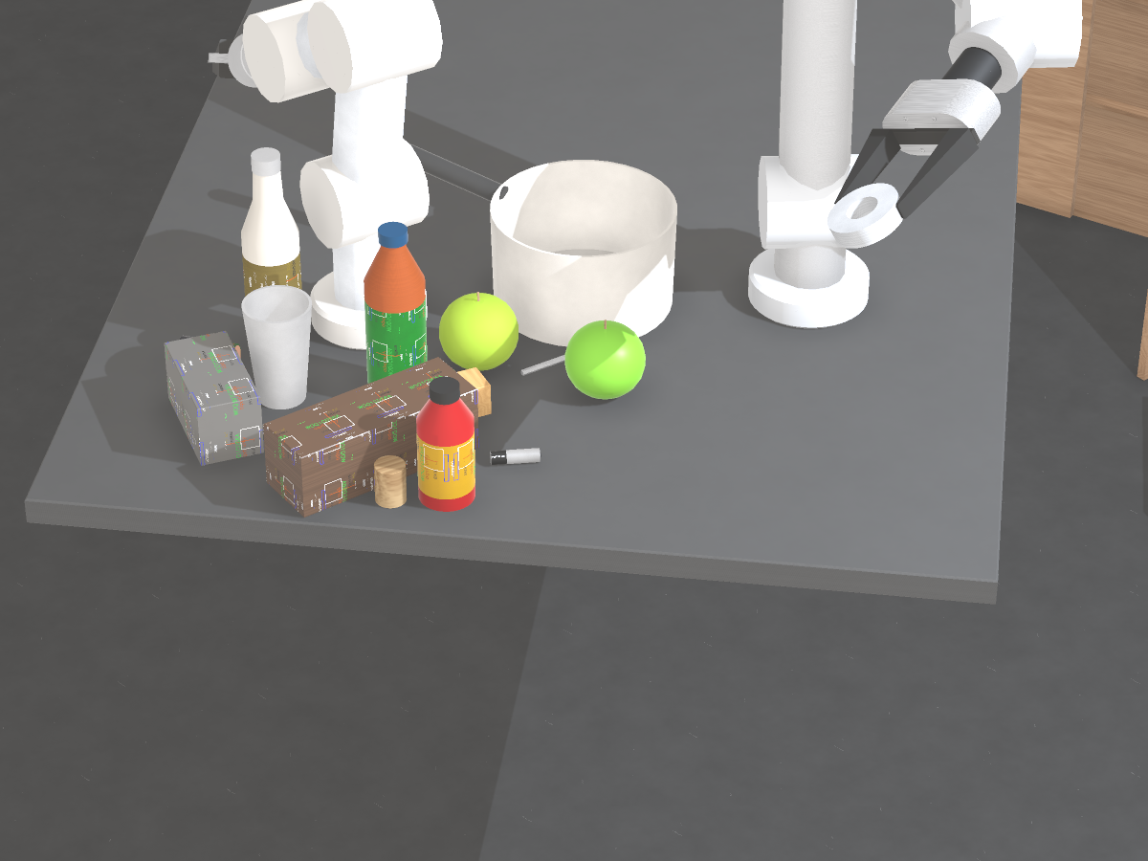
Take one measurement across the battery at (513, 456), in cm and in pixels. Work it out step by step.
Physical span ≈ 5.1 cm
Edges: (490, 458), (540, 454)
Span in the image = √((540 − 490)² + (458 − 454)²) = 50 px
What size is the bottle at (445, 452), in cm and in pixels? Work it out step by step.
Physical span ≈ 13.9 cm
Edges: (444, 377), (447, 511)
Span in the image = √((447 − 444)² + (511 − 377)²) = 134 px
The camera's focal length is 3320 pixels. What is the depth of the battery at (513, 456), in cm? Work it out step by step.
Distance from the camera = focal length × physical span ÷ span in the image = 3320 × 5.1 ÷ 50 = 338.6 cm
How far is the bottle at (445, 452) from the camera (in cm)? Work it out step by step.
Distance from the camera = focal length × physical span ÷ span in the image = 3320 × 13.9 ÷ 134 = 344.4 cm
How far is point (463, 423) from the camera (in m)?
3.245
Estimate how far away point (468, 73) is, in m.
4.018
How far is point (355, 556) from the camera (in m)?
4.548
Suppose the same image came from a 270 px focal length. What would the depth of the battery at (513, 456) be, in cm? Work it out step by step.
Distance from the camera = focal length × physical span ÷ span in the image = 270 × 5.1 ÷ 50 = 27.5 cm
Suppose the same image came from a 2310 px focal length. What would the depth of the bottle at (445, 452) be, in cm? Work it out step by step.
Distance from the camera = focal length × physical span ÷ span in the image = 2310 × 13.9 ÷ 134 = 239.6 cm
